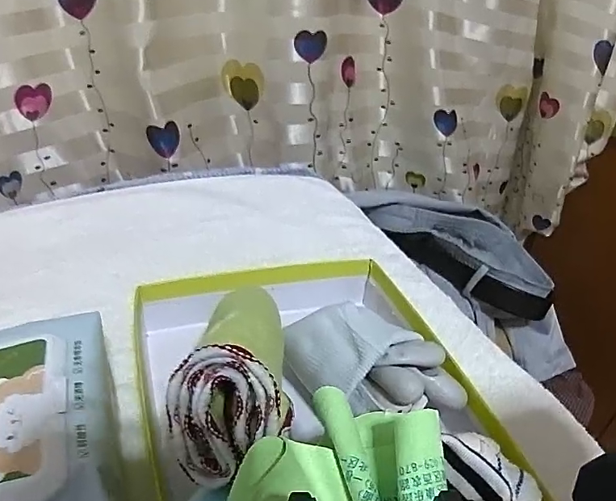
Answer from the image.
Question: Camera-to-point (566, 206) range in cm?
Answer: Around 95.7 centimetres.

Question: What's the distance to the lime-rimmed box at (178, 291) from the camera position in cm?
Answer: 28.9 centimetres from the camera.

Question: what depth is point (183, 353) at
Measure in cm.
Answer: Maybe 27.9 centimetres.

Question: Where in the image can you see a wipes pack?
Answer: (9, 446)

